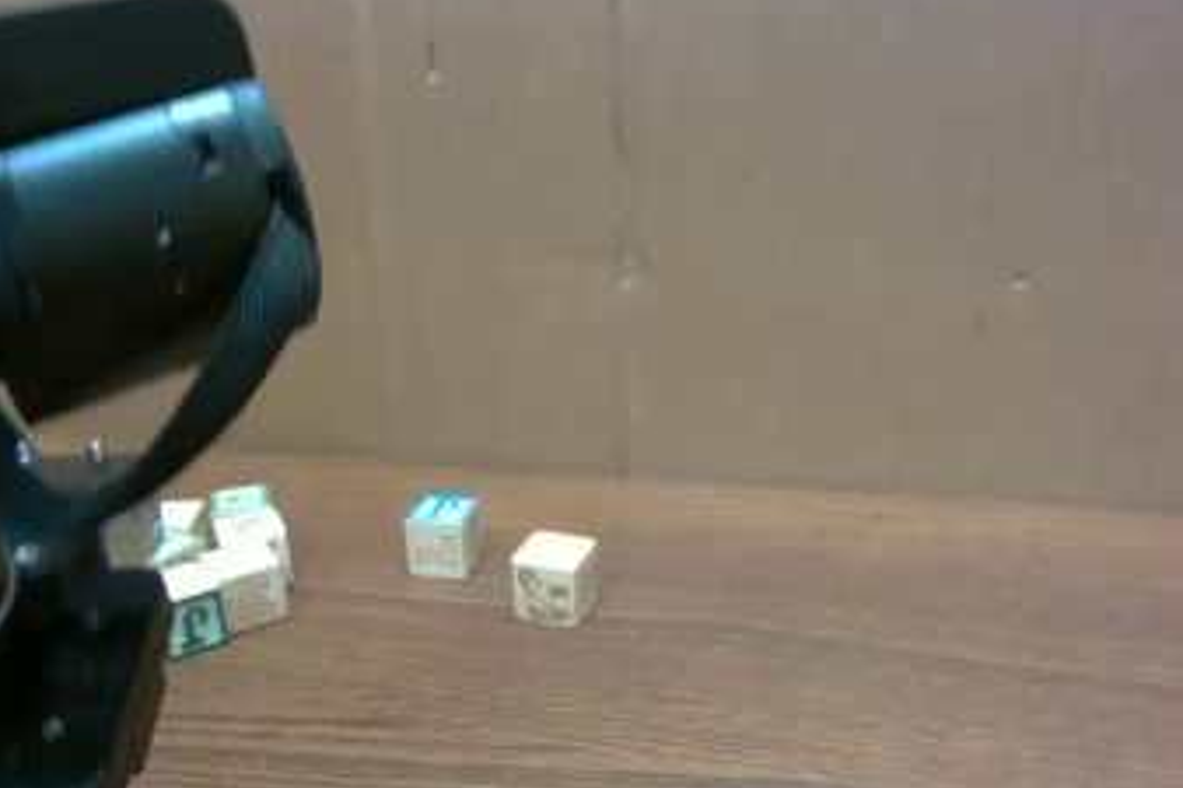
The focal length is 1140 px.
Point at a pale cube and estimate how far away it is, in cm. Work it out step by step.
Position in the image: (554, 562)
Edges: (554, 534), (554, 625)
Apparent size = 625 - 534 = 91 px
True size ≈ 4.0 cm
Distance = focal length × true size / apparent size = 1140 × 4.0 / 91 = 50.1 cm
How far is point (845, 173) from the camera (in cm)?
54.7
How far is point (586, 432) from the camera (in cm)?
65.2
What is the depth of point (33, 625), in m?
0.253
